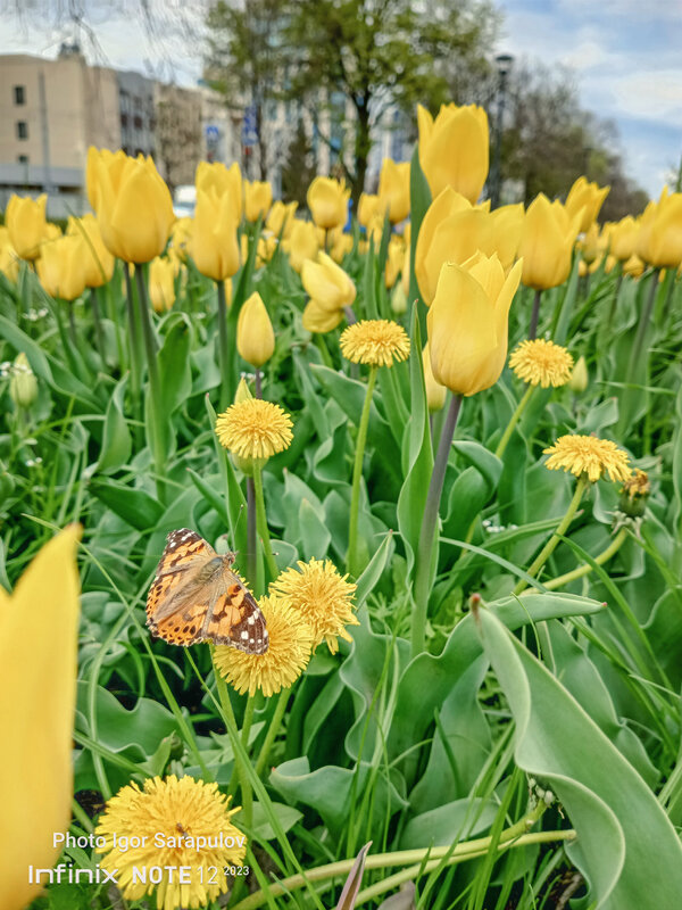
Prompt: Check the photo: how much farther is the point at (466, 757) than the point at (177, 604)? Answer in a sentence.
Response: The distance from the camera to the point at (466, 757) exceeds that to the point at (177, 604) by 140 mm.

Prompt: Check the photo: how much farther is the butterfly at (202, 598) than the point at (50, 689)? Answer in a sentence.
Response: The distance from the camera to the butterfly at (202, 598) exceeds that to the point at (50, 689) by 140 mm.

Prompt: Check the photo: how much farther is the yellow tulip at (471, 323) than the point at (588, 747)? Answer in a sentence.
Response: The distance from the camera to the yellow tulip at (471, 323) exceeds that to the point at (588, 747) by 70 mm.

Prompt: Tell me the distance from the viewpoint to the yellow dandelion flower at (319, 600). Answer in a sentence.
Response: The distance between the lens and the yellow dandelion flower at (319, 600) is 375 mm.

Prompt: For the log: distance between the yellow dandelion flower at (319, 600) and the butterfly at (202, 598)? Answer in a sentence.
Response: The estimated distance from the butterfly at (202, 598) to the yellow dandelion flower at (319, 600) is 48 mm.

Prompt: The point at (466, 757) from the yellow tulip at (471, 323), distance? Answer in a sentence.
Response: As the crow flies, the point at (466, 757) to the yellow tulip at (471, 323) is 225 mm.

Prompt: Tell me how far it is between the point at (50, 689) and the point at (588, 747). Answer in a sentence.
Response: The vector from the point at (50, 689) to the point at (588, 747) has a length of 202 mm.

